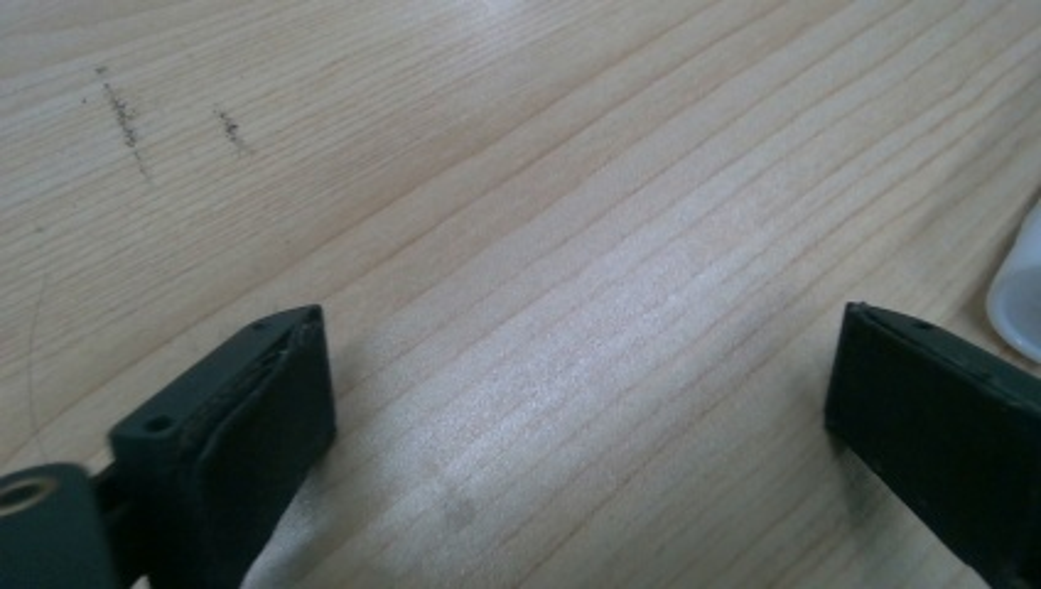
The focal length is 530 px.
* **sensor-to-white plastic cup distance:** 9.4 cm.
